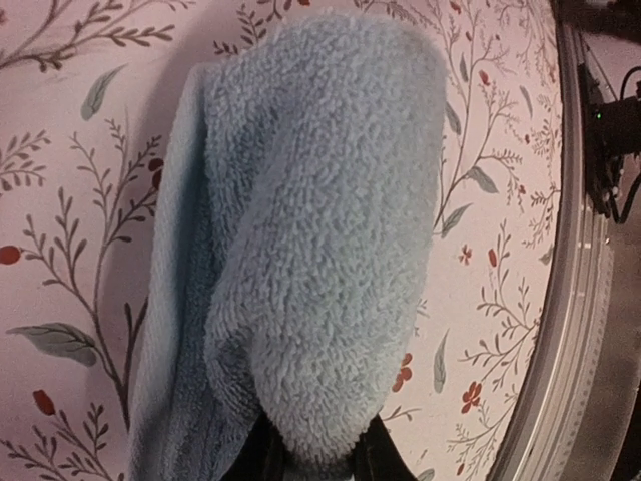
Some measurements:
* **the towel located at (321, 230) camera range:** 6.8 cm
* **farther from lens, point (606, 230) or point (366, 260):** point (606, 230)
* **farthest of point (49, 394) and point (599, 150):** point (599, 150)
